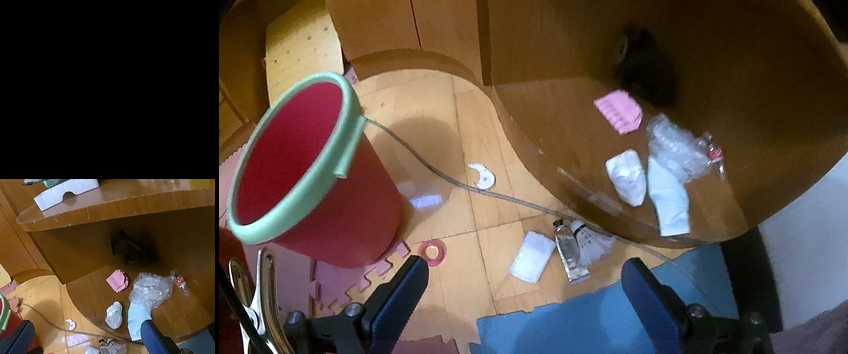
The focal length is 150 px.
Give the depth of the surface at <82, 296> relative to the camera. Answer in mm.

525

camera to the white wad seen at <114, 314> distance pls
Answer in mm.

391

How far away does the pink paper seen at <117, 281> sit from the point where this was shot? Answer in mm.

506

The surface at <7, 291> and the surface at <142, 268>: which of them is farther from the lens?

surface at <7, 291>

